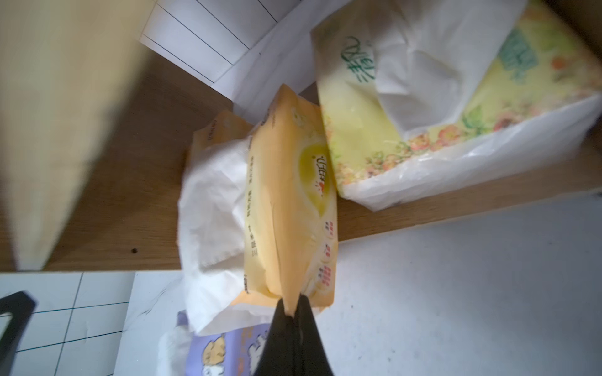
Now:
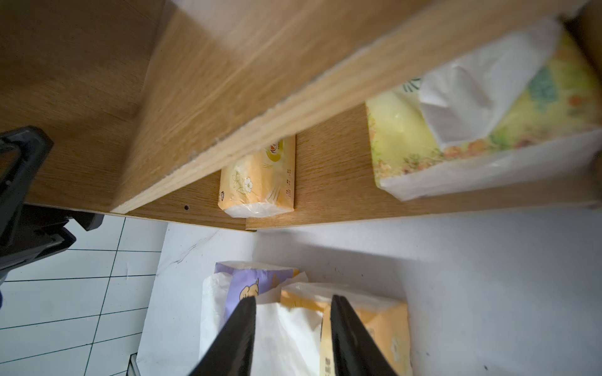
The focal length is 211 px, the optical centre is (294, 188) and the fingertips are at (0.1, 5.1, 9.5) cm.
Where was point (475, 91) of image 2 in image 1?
[437, 67]
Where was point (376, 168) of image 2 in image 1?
[337, 173]
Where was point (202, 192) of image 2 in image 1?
[155, 230]
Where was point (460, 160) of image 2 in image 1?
[431, 153]
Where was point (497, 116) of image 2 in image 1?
[467, 92]
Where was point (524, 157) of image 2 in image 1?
[506, 140]
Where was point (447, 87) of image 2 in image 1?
[406, 72]
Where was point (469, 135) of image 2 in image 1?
[435, 119]
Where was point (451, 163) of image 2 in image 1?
[421, 158]
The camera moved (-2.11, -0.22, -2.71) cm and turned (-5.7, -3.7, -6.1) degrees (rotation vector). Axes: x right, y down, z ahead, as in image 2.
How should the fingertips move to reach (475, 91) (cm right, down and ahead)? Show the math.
Same point in image 1: (437, 67)
Lens distortion: small
Without the rotation = (437, 67) rotated by (5.7, 3.7, 6.1) degrees = (483, 49)
Shift in y = 49 − 91 = -42 px
Pixels from centre = 49 − 188 = -139 px
Depth = (focal length × move down − pixels from centre × move ahead) / shift = (211 × (-0.22) − (-139) × (-2.71)) / (-42) = (-46.42 − 376.69) / (-42) = -423.11 / (-42) = 10.1 cm
Right of the camera ≈ 8.7 cm
Down from the camera ≈ -4.3 cm
From the fingertips = (right, down, depth) − fingertips = (8.7, -4.3, 10.1) − (0.1, 5.1, 9.5) = (8.6, -9.4, 0.6) cm
Would closing now pinch that exact spot? no
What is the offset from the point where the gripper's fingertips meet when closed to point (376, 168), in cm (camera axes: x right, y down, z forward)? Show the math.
Same point in image 1: (337, 173)
Lens distortion: small
Without the rotation = (337, 173) rotated by (5.7, 3.7, 6.1) degrees = (354, 157)
Shift in x = 354 − 376 = -22 px
Pixels from centre = 354 − 294 = 60 px
Depth = (focal length × move right − pixels from centre × move ahead) / shift = (211 × (-2.11) − 60 × (-2.71)) / (-22) = (-445.21 − (-162.6)) / (-22) = -282.61 / (-22) = 12.8 cm
Right of the camera = (x − centre x) × depth / focal length = (376 − 294) × 12.8 / 211 = 5.0 cm
Down from the camera = (y − centre y) × depth / focal length = (168 − 188) × 12.8 / 211 = -1.2 cm
From the fingertips = (right, down, depth) − fingertips = (5.0, -1.2, 12.8) − (0.1, 5.1, 9.5) = (4.9, -6.3, 3.3) cm
Would closing now pinch that exact spot? no
